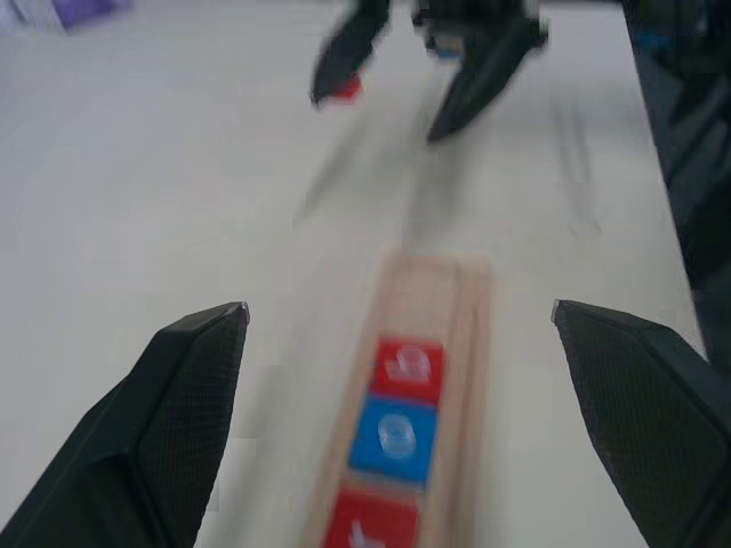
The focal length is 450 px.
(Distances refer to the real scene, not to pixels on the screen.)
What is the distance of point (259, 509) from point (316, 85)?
197 mm

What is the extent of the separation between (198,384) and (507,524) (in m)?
0.137

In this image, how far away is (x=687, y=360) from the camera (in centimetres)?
6.8

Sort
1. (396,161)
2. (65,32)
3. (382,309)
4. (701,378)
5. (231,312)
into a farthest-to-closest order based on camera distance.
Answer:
1. (65,32)
2. (396,161)
3. (382,309)
4. (231,312)
5. (701,378)

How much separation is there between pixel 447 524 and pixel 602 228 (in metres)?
0.195

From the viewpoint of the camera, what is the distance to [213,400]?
80 mm

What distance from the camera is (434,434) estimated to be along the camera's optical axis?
0.177 metres

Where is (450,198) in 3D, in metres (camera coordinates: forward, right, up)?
(0.294, 0.056, 0.051)

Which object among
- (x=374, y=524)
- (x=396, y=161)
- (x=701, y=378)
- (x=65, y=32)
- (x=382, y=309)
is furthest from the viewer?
(x=65, y=32)

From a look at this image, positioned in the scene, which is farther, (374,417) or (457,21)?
(457,21)

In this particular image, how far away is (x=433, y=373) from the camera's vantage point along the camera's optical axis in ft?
0.646

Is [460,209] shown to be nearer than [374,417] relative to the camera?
No

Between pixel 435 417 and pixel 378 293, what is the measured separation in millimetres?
79

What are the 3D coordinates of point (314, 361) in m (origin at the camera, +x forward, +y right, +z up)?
(0.214, -0.024, -0.040)

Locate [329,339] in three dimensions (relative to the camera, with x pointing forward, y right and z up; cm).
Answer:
(22.3, -1.8, -3.1)

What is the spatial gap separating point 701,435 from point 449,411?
133 millimetres

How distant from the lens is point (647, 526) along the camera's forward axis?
2.76 inches

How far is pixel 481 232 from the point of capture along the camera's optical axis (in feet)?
0.887

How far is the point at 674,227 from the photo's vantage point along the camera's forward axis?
26.7 cm

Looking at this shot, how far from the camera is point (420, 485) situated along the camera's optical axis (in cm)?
16.5

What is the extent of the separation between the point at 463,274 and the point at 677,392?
184mm

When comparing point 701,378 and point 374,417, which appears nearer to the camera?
point 701,378

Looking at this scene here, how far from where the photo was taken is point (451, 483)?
169 millimetres
